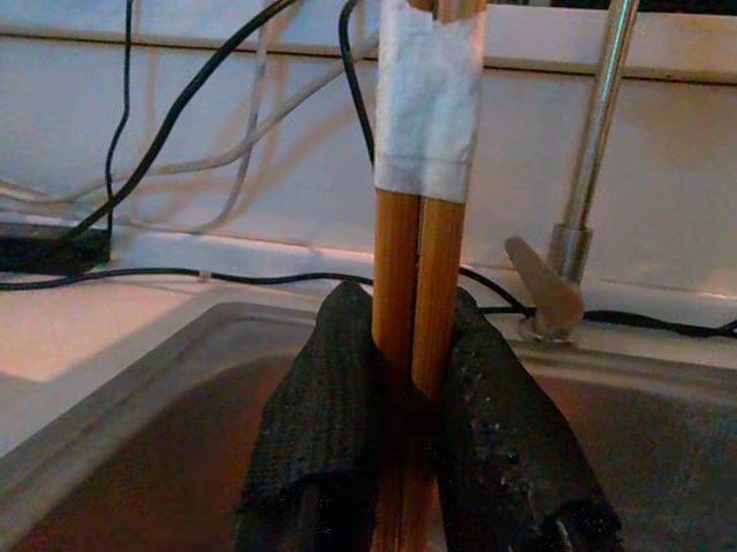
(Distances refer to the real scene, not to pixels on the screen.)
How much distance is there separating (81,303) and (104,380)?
0.131 metres

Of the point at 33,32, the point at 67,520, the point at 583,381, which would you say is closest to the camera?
the point at 67,520

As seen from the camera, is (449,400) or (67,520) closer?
(449,400)

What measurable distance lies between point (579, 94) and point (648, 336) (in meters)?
0.204

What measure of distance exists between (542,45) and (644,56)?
0.071 m

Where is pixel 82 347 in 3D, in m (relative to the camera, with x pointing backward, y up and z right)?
(-0.295, -0.048, -0.181)

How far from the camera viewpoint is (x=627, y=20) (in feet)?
0.934

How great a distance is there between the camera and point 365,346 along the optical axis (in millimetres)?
73

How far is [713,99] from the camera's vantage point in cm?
34.6

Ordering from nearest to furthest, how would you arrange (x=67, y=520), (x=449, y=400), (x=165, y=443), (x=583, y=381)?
(x=449, y=400)
(x=67, y=520)
(x=165, y=443)
(x=583, y=381)

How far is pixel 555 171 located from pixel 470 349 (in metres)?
0.341

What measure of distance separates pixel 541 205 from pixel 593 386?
0.484 ft

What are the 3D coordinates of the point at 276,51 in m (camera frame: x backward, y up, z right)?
(-0.367, 0.176, -0.071)

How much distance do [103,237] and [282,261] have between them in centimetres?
16.8

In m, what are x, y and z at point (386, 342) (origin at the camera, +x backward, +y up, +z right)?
(-0.075, -0.011, 0.003)

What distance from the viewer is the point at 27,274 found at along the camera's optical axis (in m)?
0.408

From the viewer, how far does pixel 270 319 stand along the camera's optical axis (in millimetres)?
359

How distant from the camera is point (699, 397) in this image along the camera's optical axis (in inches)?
12.63

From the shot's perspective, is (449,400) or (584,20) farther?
(584,20)

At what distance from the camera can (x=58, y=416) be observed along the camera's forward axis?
0.222m

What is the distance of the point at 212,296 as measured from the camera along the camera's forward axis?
0.395 m

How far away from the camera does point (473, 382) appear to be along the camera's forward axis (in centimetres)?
6.6

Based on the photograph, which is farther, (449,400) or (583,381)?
(583,381)
